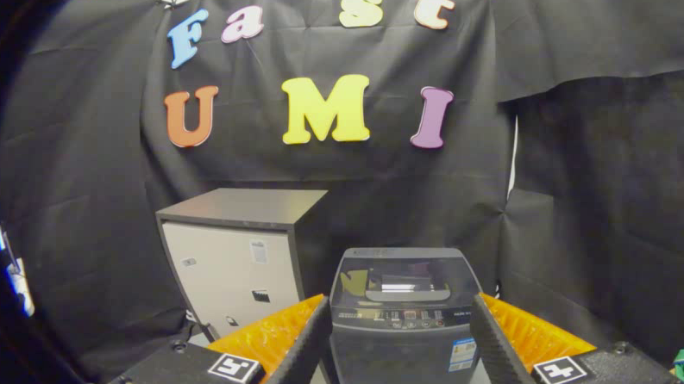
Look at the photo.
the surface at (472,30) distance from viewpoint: 91.4 centimetres
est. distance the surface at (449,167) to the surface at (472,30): 73.4 centimetres
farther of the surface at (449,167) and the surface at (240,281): The surface at (449,167)
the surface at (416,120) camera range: 106.1 centimetres
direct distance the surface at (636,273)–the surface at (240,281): 102.4 centimetres
